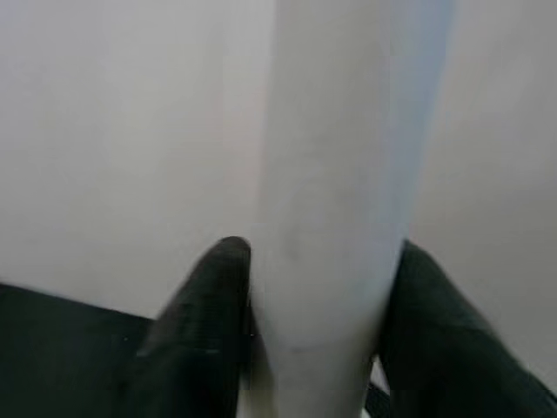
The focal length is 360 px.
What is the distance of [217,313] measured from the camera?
64 millimetres

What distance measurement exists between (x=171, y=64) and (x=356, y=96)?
1.112 feet

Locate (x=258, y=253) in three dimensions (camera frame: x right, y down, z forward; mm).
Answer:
(-5, 9, 71)

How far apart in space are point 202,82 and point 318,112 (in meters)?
0.32

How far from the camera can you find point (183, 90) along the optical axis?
35.7cm

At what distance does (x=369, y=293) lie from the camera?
2.63 inches

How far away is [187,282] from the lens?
0.238ft

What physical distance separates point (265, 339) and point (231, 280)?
14 mm

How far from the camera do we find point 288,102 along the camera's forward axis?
2.41 inches

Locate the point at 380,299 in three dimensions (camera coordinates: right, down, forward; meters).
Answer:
(0.019, 0.018, 0.069)

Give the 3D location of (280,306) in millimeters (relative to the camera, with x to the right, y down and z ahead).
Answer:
(0, 18, 68)

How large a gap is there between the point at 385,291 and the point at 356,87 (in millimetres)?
39

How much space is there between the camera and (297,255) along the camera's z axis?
6.3 centimetres

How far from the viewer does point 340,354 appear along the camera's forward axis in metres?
0.07

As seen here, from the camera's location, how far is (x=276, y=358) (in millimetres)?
71

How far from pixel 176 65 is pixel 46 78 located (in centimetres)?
14.9

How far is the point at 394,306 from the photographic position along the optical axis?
7.1 centimetres
